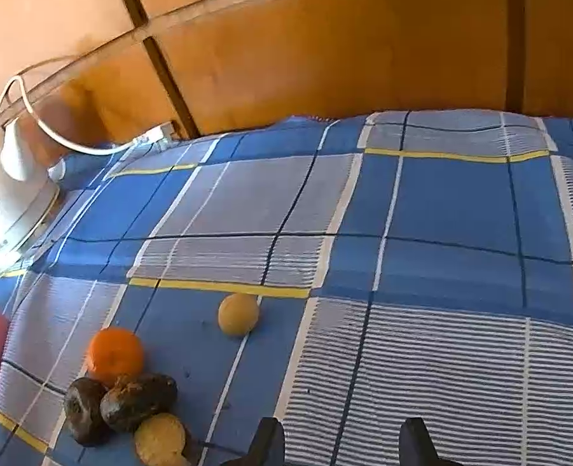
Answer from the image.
The camera sees the point at (400, 300) at a depth of 23 centimeters.
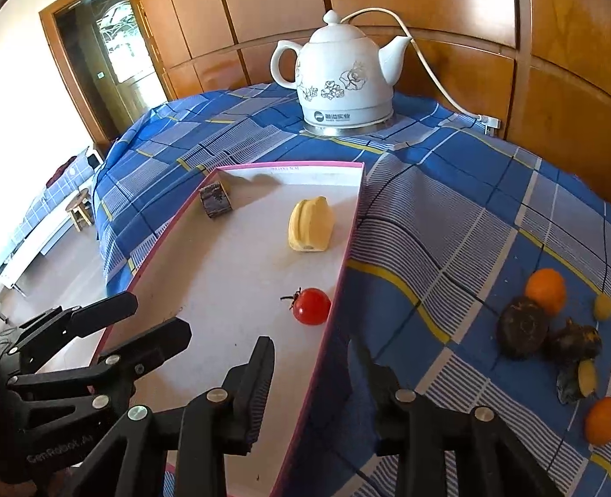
The camera sees the point at (464, 352) at a depth of 16 centimeters.
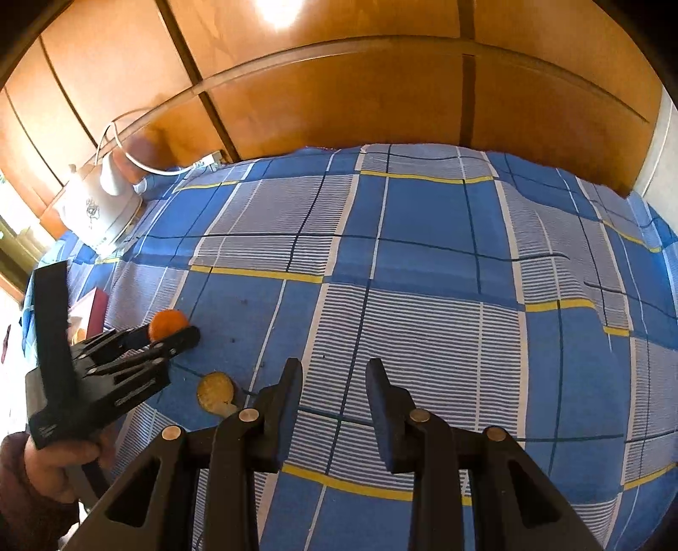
The camera sees the point at (215, 267) at a depth of 27 centimeters.
